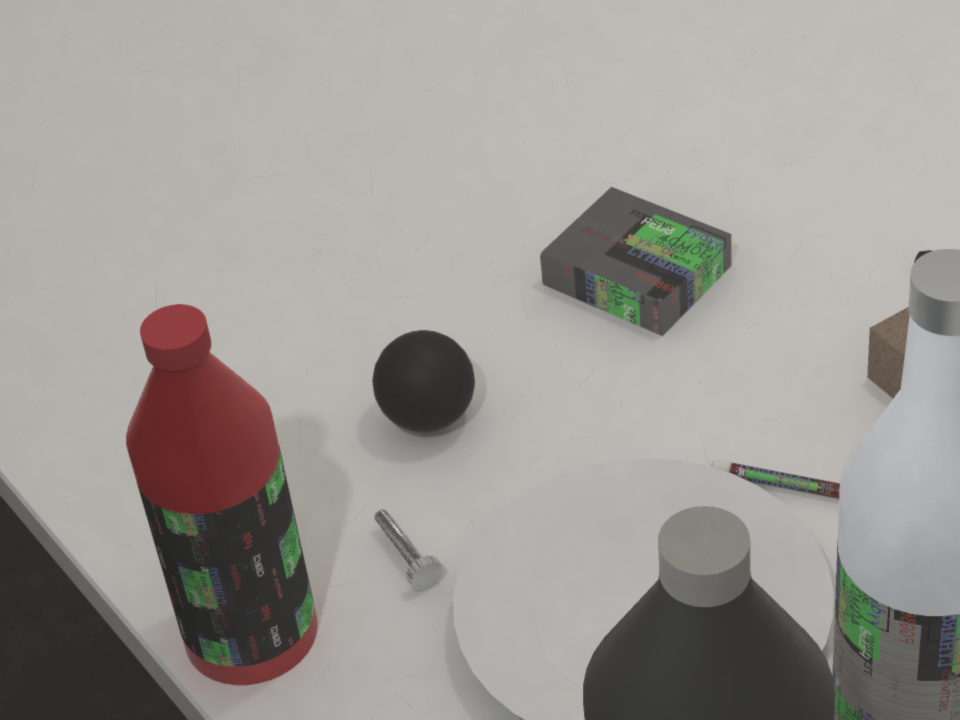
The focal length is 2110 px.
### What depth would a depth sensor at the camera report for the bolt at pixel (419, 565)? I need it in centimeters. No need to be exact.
108 cm

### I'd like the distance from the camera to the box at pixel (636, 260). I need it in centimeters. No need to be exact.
123 cm

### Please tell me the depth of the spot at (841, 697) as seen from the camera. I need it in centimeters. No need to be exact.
94 cm

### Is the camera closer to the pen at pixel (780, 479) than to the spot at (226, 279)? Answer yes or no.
Yes

